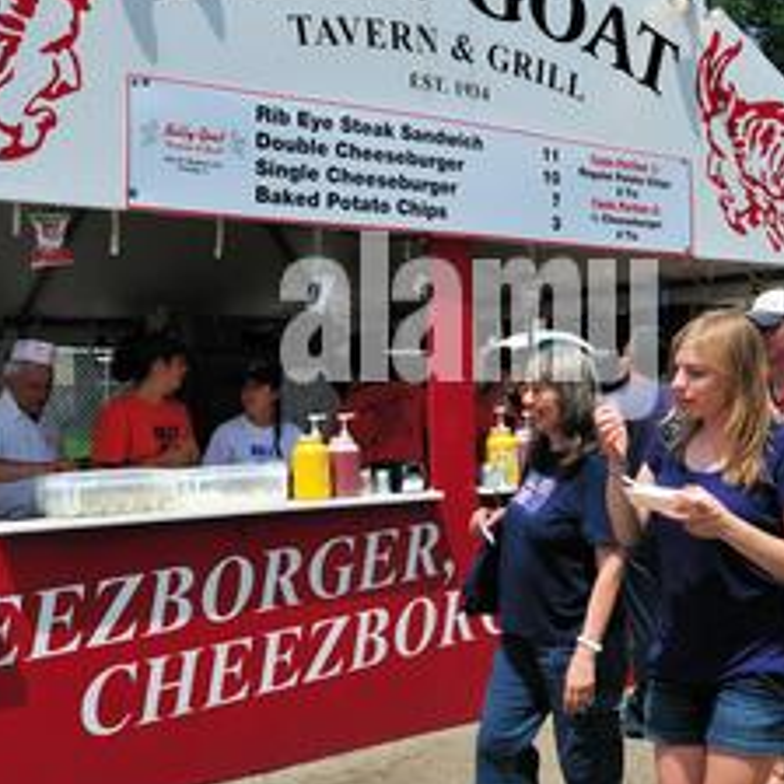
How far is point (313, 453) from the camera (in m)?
5.83
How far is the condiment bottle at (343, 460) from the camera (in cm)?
594.9
